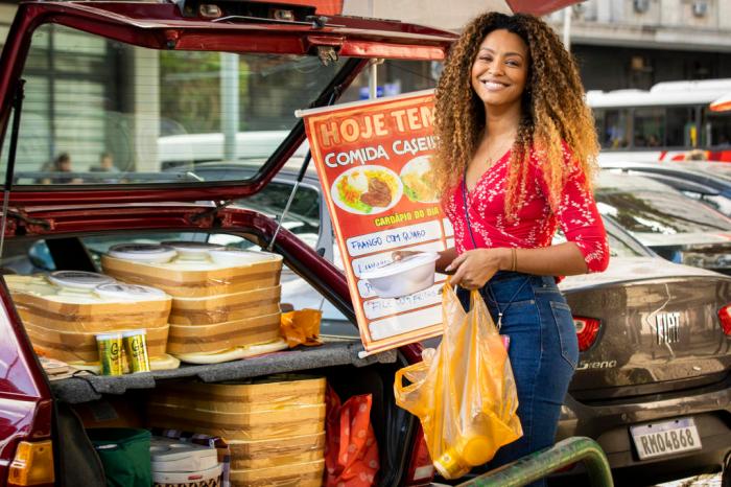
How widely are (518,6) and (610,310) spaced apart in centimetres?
141

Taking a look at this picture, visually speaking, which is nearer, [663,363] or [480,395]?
[480,395]

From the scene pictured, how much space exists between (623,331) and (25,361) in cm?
293

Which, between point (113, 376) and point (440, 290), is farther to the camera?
point (440, 290)

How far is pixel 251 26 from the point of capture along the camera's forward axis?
3105mm

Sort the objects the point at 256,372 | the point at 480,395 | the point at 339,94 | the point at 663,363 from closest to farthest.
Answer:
the point at 480,395 < the point at 256,372 < the point at 339,94 < the point at 663,363

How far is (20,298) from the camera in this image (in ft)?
11.9

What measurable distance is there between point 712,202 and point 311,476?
306 inches

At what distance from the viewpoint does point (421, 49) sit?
11.9ft

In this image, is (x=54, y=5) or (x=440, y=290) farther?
(x=440, y=290)

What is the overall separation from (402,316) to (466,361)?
90 centimetres

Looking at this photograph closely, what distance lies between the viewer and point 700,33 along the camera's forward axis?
3734 centimetres

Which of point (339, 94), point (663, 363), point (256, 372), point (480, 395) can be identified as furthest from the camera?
point (663, 363)

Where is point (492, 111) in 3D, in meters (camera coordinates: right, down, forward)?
(0.36, -0.38, 3.18)

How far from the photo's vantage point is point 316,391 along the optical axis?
381cm

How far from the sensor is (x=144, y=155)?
15.9ft

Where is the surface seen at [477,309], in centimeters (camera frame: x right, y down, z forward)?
(30, 18, 303)

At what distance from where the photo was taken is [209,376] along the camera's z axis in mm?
3465

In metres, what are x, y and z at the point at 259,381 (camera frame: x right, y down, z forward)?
(-0.35, 0.46, 3.73)

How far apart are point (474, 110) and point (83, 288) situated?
140 cm

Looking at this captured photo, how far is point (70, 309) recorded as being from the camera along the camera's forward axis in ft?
11.3

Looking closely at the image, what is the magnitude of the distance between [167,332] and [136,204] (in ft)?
1.87

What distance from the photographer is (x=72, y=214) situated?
3.76 m
